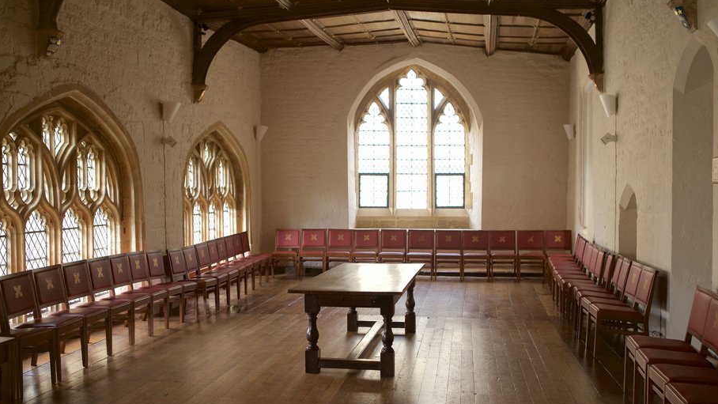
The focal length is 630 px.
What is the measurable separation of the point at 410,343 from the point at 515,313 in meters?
2.23

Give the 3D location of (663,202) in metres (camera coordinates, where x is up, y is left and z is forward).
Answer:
(0.00, -3.01, 6.27)

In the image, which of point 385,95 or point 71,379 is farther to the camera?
point 385,95

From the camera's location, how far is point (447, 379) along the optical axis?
5.57m

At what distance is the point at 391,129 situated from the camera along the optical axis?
44.0ft

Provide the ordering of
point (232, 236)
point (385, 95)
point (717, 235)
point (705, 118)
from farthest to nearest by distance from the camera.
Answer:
1. point (385, 95)
2. point (232, 236)
3. point (705, 118)
4. point (717, 235)

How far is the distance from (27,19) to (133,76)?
6.36 feet

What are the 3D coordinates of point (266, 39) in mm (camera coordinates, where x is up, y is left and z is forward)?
(3073, 1762, 11988)

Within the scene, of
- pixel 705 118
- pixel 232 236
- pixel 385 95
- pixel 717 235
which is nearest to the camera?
pixel 717 235

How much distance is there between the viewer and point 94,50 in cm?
725

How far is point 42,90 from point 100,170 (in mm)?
1709

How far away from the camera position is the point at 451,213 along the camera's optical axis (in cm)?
1335

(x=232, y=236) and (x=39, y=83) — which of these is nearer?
(x=39, y=83)

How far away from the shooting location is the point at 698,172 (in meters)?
5.96

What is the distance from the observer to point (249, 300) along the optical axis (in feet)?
31.4

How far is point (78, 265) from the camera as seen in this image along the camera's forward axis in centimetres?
669

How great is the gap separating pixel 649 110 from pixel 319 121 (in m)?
7.17

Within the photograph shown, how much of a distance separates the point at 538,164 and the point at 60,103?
28.1 ft

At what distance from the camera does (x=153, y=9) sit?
8572mm

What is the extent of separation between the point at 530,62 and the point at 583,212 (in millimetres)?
3193

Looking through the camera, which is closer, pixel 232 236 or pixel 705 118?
pixel 705 118

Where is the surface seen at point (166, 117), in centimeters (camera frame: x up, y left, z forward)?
(117, 266, 873)

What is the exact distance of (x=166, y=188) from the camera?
29.3 ft
